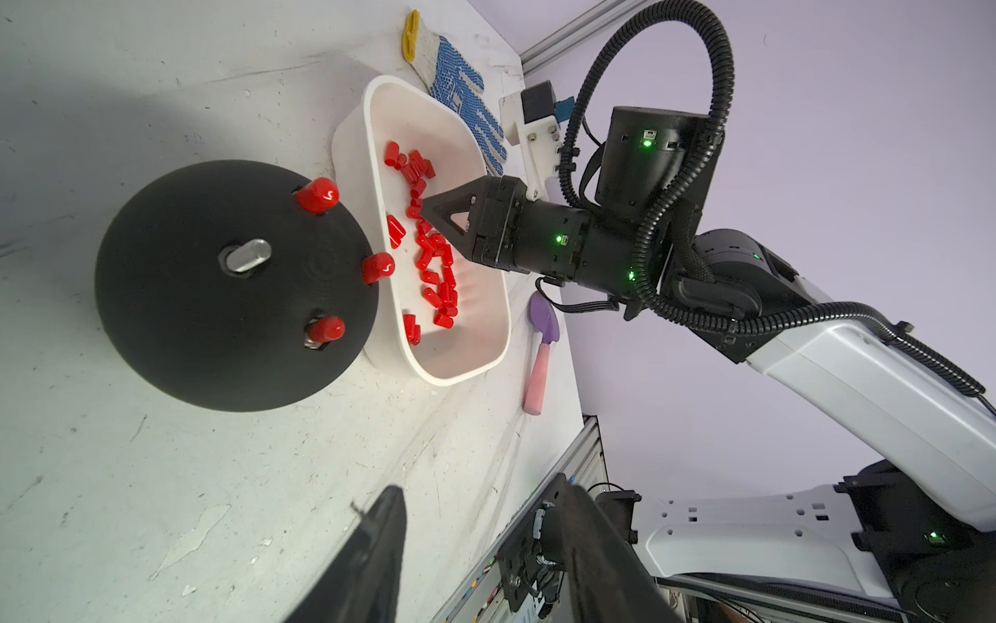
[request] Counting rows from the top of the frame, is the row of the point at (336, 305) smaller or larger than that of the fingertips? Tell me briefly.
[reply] The row number is smaller for the point at (336, 305).
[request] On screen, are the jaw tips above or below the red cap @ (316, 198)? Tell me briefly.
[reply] The jaw tips appear below the red cap @ (316, 198) in the photo.
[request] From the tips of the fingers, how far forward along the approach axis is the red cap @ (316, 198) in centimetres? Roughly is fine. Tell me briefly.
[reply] Around 9 centimetres to go.
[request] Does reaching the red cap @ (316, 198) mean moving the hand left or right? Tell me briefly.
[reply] Confirmed: left.
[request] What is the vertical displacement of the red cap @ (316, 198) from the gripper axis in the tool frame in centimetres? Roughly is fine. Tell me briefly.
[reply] Estimate: 6 centimetres up.
